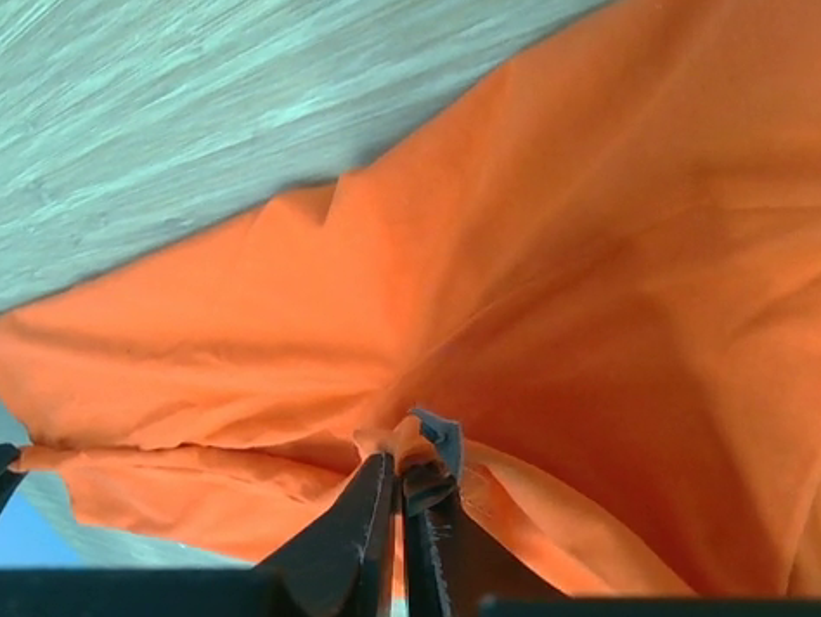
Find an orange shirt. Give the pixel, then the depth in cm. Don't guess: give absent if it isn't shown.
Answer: (x=686, y=278), 17 centimetres
